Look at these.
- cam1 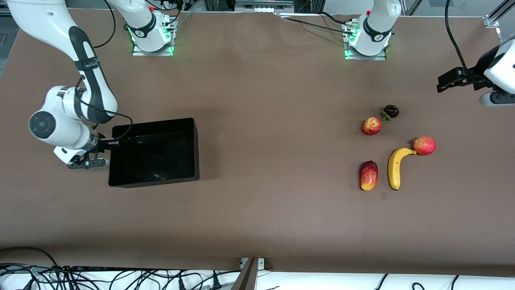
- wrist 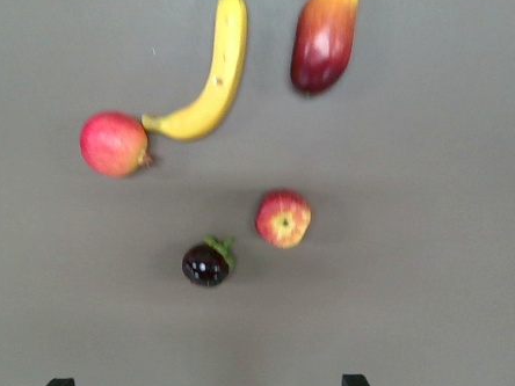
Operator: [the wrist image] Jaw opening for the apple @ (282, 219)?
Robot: 6.4 centimeters.
